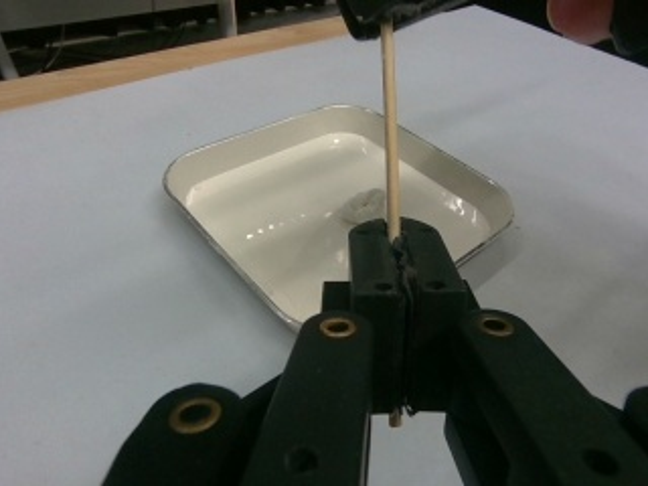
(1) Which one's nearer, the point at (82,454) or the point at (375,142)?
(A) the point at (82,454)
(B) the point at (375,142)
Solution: (A) the point at (82,454)
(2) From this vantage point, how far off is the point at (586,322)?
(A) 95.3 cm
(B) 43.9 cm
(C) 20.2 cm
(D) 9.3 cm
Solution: (C) 20.2 cm
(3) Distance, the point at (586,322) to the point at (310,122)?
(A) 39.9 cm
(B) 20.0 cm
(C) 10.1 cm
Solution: (B) 20.0 cm
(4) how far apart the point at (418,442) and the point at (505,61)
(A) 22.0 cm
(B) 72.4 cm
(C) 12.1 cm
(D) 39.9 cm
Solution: (D) 39.9 cm
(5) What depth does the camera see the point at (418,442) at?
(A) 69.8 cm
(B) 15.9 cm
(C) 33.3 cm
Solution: (B) 15.9 cm
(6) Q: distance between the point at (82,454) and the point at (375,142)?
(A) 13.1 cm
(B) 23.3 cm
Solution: (B) 23.3 cm
